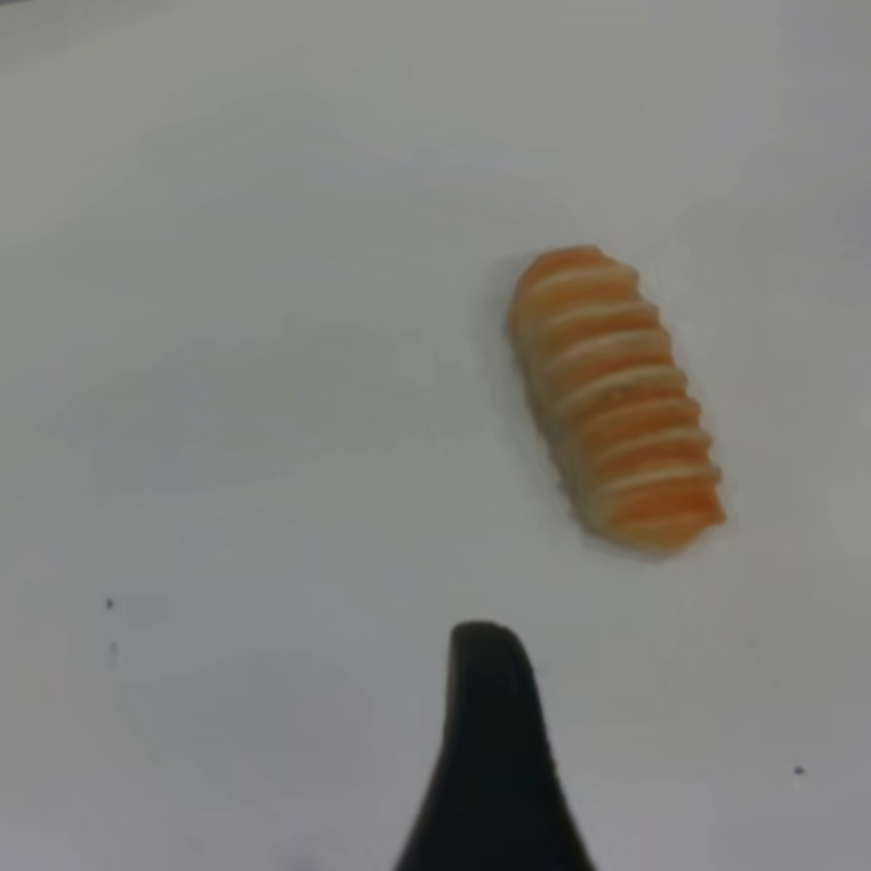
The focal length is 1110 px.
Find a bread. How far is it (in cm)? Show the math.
Location: (616, 398)
Opposite edges: (548, 253), (676, 550)
Span in pixels = √((676 − 548)² + (550 − 253)²) = 323 px
True span ≈ 13.8 cm
Distance from the camera = focal length × true span / span in pixels = 1110 × 13.8 / 323 = 47.4 cm
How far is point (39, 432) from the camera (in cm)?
51.2
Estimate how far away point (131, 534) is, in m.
0.487
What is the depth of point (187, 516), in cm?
48.9
